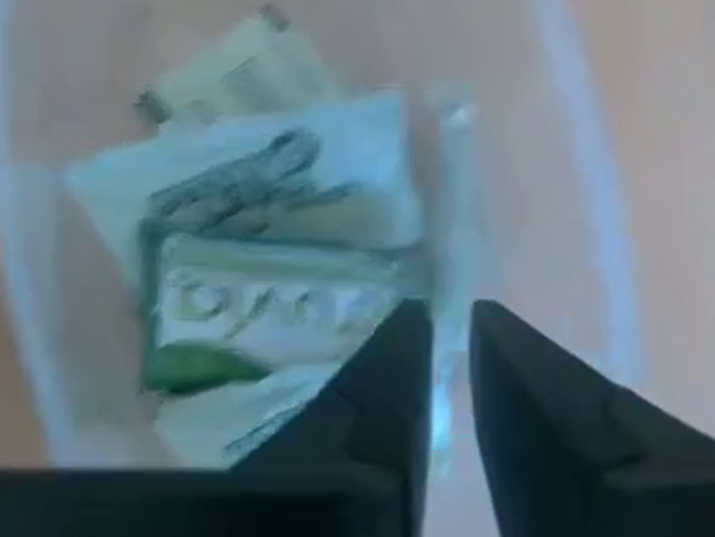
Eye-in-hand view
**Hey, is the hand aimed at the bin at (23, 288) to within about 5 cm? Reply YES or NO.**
NO.

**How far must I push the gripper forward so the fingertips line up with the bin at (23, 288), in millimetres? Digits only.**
25

